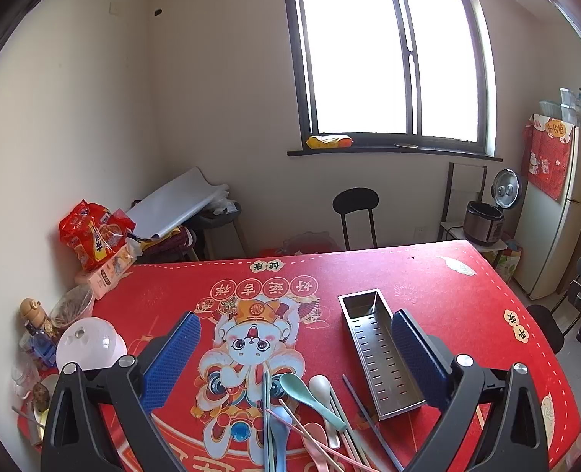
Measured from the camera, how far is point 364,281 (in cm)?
58.7

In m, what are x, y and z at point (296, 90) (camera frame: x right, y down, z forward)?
(0.031, -0.802, 1.117)

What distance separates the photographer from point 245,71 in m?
1.048

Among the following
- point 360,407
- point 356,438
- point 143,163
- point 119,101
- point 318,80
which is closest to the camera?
point 356,438

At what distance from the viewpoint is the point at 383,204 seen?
137.6 centimetres

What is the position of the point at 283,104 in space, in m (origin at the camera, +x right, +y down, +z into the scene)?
(-0.037, -0.715, 1.141)

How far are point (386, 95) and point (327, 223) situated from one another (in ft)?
2.986

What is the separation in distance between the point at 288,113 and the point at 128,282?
110.8 centimetres

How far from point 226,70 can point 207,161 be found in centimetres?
55.8

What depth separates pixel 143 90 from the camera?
37.89 inches

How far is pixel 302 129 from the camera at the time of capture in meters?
1.228

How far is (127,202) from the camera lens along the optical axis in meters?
0.941

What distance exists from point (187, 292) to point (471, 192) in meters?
1.799

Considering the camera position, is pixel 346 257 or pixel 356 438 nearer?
pixel 356 438

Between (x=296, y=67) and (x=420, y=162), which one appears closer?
(x=296, y=67)

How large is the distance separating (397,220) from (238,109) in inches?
46.69

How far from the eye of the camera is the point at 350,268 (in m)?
0.642

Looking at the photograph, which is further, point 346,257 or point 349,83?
point 349,83

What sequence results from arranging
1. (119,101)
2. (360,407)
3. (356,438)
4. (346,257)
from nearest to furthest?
(356,438) → (360,407) → (346,257) → (119,101)

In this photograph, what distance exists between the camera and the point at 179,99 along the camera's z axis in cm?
109.6

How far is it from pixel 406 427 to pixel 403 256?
1.651 ft

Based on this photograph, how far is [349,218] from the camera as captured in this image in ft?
4.648

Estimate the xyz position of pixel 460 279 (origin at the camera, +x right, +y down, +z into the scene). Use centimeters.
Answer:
(47.3, 11.7, 52.5)
